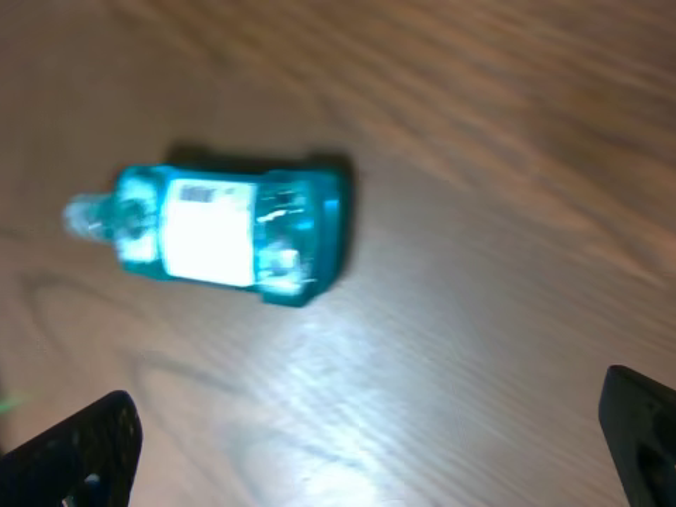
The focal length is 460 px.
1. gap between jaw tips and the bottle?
About 16.8 centimetres straight-line.
